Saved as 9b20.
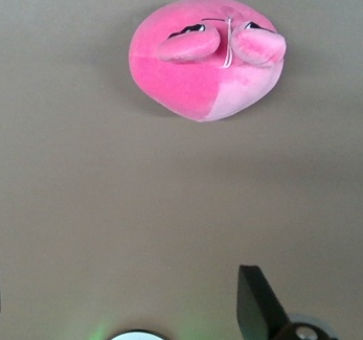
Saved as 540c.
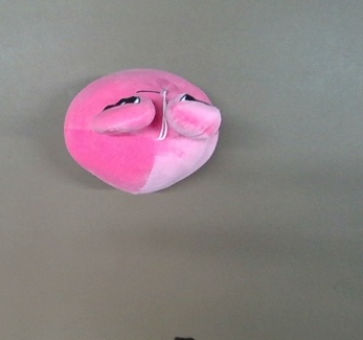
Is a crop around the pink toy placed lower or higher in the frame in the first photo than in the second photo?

Higher.

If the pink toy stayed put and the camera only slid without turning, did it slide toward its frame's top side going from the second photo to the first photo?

No.

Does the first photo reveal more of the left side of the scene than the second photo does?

Yes.

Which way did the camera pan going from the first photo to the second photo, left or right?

Right.

